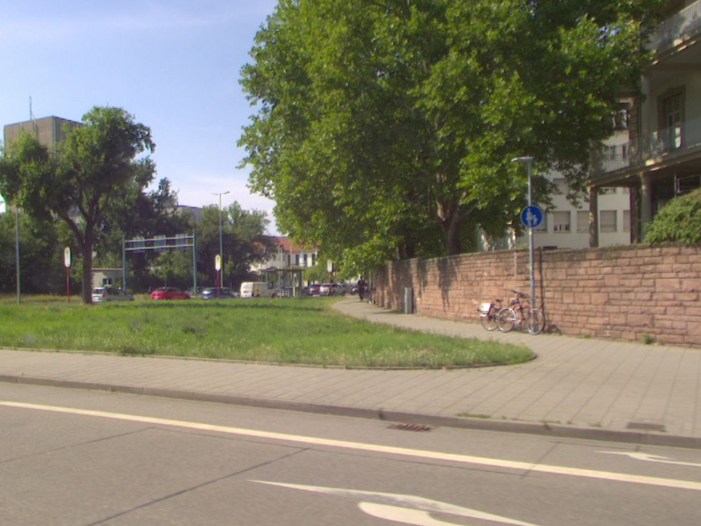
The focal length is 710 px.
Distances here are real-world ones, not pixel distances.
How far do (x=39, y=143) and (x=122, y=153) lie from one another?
4706 mm

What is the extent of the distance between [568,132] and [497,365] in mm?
13443

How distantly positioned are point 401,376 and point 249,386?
2.60 meters

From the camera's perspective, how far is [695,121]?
34.7 meters

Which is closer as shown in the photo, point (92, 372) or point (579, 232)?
point (92, 372)

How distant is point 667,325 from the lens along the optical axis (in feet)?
55.2

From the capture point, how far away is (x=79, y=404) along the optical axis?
9.68m

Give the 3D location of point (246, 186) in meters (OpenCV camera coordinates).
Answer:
(-6.78, -4.74, 45.47)

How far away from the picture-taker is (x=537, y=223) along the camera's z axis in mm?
20413

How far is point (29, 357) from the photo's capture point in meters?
14.4

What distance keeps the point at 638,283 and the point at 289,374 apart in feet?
30.7

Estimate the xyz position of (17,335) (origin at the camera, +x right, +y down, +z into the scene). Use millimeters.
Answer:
(-9503, 1963, 19083)

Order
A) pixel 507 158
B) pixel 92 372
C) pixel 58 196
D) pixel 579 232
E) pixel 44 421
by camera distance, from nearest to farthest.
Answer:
pixel 44 421
pixel 92 372
pixel 507 158
pixel 58 196
pixel 579 232

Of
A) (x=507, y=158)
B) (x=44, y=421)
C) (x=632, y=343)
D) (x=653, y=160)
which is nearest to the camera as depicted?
(x=44, y=421)

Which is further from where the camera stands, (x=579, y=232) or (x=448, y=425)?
(x=579, y=232)

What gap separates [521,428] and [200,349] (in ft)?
25.5

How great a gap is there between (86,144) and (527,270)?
25977 mm

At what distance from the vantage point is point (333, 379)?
38.0 ft

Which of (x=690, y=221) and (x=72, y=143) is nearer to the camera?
(x=690, y=221)

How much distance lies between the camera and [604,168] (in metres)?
36.5

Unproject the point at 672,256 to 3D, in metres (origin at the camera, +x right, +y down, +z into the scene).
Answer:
(6.91, -0.11, 16.70)

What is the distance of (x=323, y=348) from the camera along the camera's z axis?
1518cm

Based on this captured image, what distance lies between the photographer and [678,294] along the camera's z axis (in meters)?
16.6
